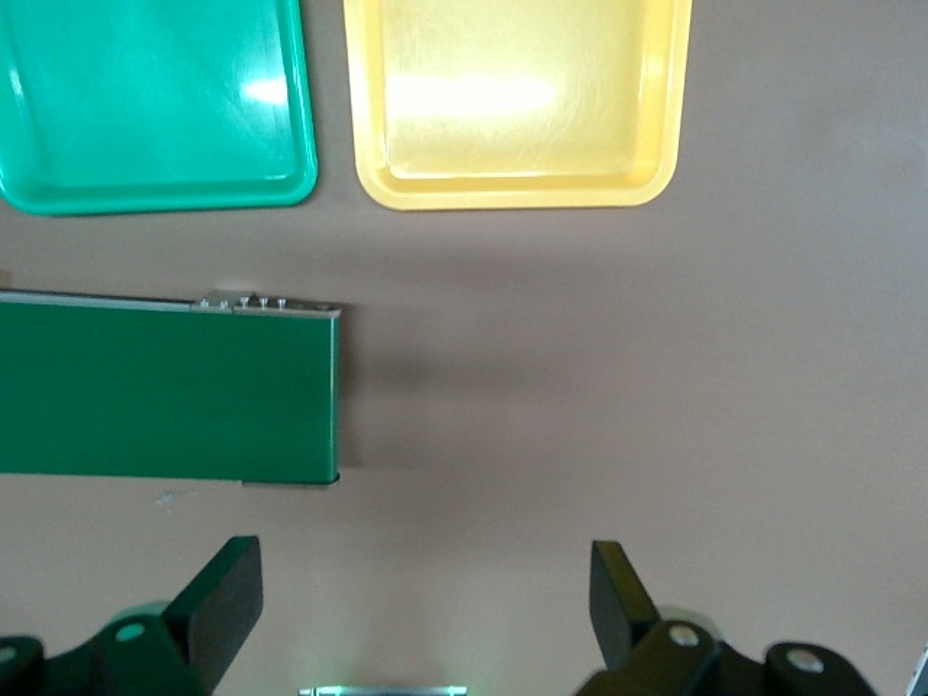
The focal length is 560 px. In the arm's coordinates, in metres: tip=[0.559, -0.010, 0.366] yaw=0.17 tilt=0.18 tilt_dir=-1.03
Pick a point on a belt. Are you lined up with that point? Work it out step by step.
Belt: pixel (158, 384)
Where the gripper would land: (425, 305)
Offset right in the picture: about -0.218 m
Offset up in the picture: about -0.047 m
Picture right, in the arm's axes = (cos(yaw), sin(yaw)) = (cos(0.17), sin(0.17)) = (0.986, 0.169)
Picture up, in the arm's axes = (-sin(yaw), cos(yaw)) = (-0.169, 0.986)
Move = offset right * picture right + offset up * picture up = -0.218 * (0.986, 0.169) + (-0.047) * (-0.169, 0.986) = (-0.207, -0.083) m
New position = tip + move = (0.559, -0.010) + (-0.207, -0.083) = (0.352, -0.093) m
Distance to move = sqrt((-0.207)^2 + (-0.083)^2) = 0.223 m
Lined up (within 0.02 m)? 0.223 >= 0.02, so no
